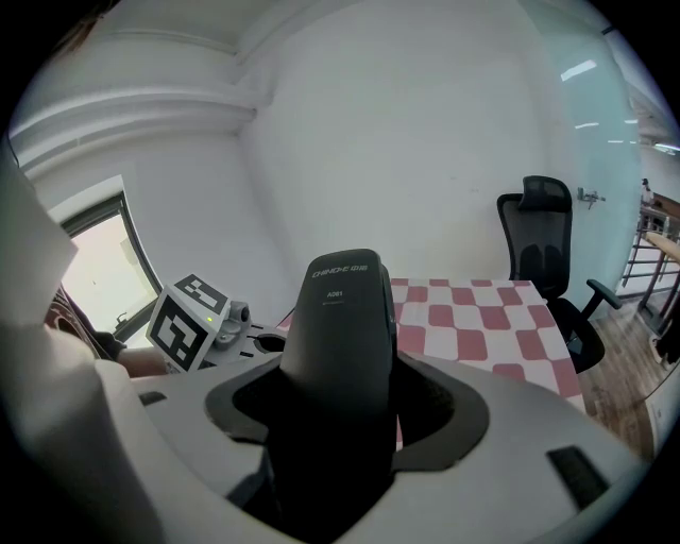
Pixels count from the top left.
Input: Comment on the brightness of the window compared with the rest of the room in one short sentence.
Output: The window is overexposed and much brighter than the softly lit room.
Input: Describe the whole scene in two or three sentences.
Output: A fisheye view looks past a dark gripper device in the foreground toward a table with a pink and white checkered cover in a white-walled room. A black office chair stands to the right on a wood-look floor, near a glass partition with more of the building visible beyond it. On the left are an open window and a white block with black marker patterns.
Input: What's the 3D distance the point @ 340,341 to the surface at 208,244? Tell me briefly.
Output: About 137.0 centimeters, straight-line.
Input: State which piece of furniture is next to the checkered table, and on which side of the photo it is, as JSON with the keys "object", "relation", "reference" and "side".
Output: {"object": "black office chair", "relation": "next to", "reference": "checkered table", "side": "right"}
Input: how far is the surface at 340,136 from the surface at 430,307 in real life
Tell me briefly.
Output: roughly 106.8 centimeters
